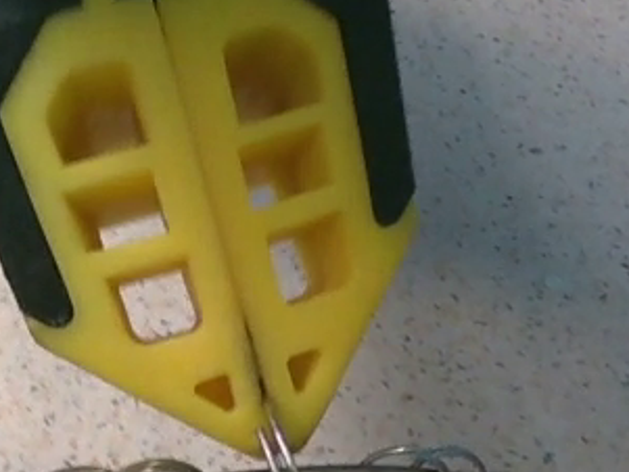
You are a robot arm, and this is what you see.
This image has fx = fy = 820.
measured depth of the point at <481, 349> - 12 inches
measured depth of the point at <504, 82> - 15 inches
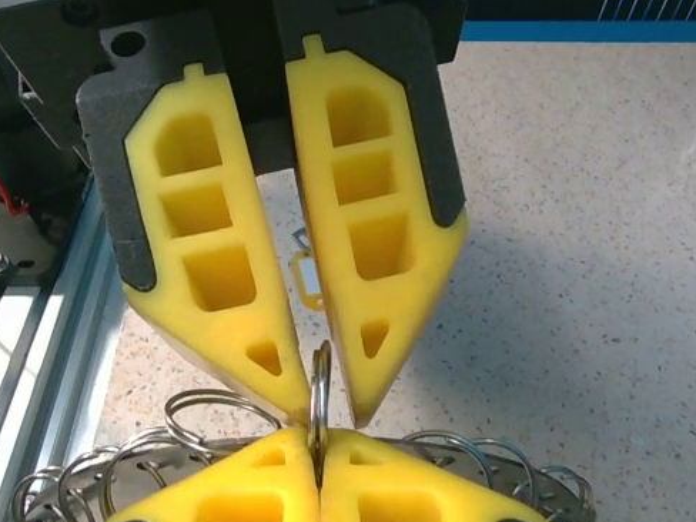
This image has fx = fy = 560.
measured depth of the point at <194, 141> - 4 inches
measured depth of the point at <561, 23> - 27 inches
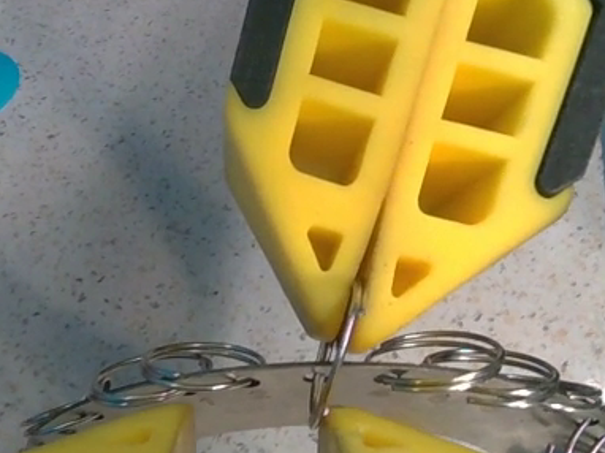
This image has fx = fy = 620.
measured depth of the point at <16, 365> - 10 inches
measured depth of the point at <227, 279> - 11 inches
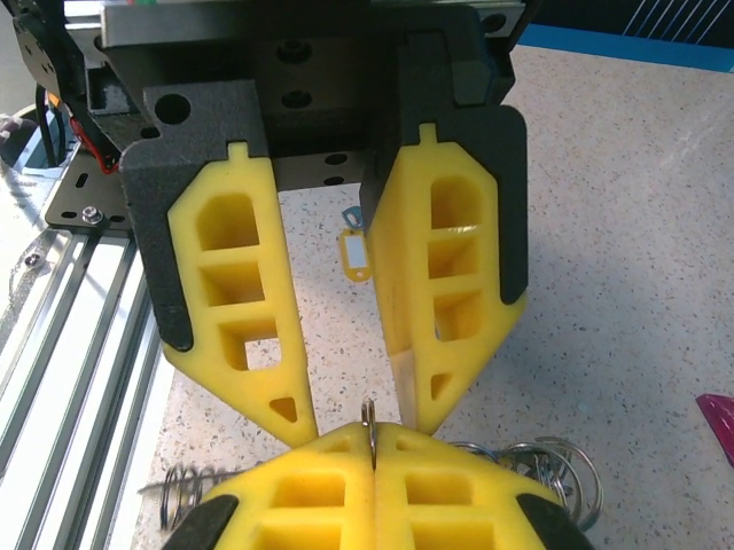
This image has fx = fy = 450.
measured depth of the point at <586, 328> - 14 inches
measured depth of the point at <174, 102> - 3 inches
